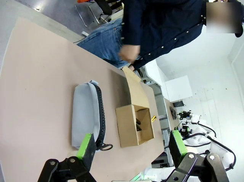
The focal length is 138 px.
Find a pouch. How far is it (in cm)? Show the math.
Location: (86, 116)
Endpoints: (72, 121), (104, 114)
Size in the image = sqrt((104 - 72)^2 + (121 - 114)^2) = 33 px
Real size: about 9.8 cm
Distance from the camera = focal length * real size / size in the image = 138 * 9.8 / 33 = 41.0 cm
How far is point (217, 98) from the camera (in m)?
2.865
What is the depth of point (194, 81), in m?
3.255
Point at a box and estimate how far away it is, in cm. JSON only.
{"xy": [125, 131], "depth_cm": 58.8}
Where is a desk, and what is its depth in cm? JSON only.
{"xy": [42, 75], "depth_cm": 34.7}
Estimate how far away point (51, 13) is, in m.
1.452
